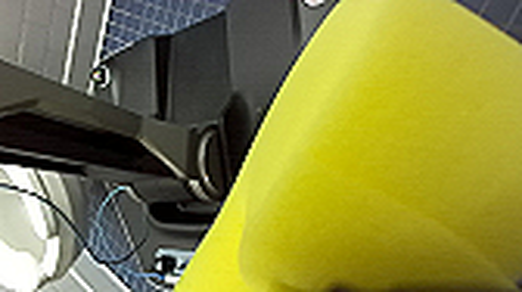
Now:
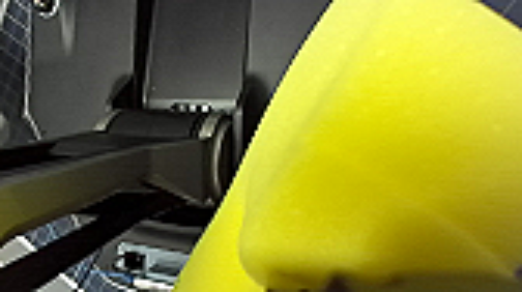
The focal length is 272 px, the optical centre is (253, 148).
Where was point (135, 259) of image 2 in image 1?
[167, 262]
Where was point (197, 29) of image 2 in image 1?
[199, 72]
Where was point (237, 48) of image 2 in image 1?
[228, 78]
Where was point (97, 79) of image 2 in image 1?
hidden
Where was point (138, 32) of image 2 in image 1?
[158, 83]
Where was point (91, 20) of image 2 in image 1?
[129, 82]
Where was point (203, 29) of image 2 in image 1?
[203, 70]
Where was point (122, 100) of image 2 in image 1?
hidden
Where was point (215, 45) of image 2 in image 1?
[213, 80]
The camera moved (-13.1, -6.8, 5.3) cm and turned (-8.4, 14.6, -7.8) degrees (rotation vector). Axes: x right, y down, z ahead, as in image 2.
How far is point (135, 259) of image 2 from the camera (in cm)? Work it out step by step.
Match in image 1: (167, 262)
Lens distortion: small
Corrected for the turn = (167, 262) rotated by (8.4, -14.6, 7.8) degrees = (75, 210)
Shift in x = 75 - 135 = -60 px
Pixels from centre = 75 - 253 = -178 px
Depth = (focal length × move right - pixels from centre × move ahead) / shift = (272 × (-13.1) - (-178) × 5.3) / (-60) = (-3563.2 - (-943.4)) / (-60) = -2619.8 / (-60) = 43.7 cm
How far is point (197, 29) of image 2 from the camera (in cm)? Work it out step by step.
Match in image 1: (199, 72)
Lens distortion: small
Corrected for the turn = (199, 72) rotated by (8.4, -14.6, 7.8) degrees = (132, 5)
Shift in x = 132 - 197 = -65 px
Pixels from centre = 132 - 253 = -121 px
Depth = (focal length × move right - pixels from centre × move ahead) / shift = (272 × (-13.1) - (-121) × 5.3) / (-65) = (-3563.2 - (-641.3)) / (-65) = -2921.9 / (-65) = 45.0 cm
